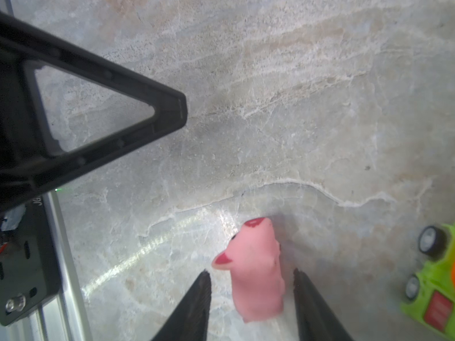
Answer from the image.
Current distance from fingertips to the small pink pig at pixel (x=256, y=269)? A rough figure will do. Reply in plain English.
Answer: The small pink pig at pixel (x=256, y=269) sits 1 cm from the gripper's fingertips.
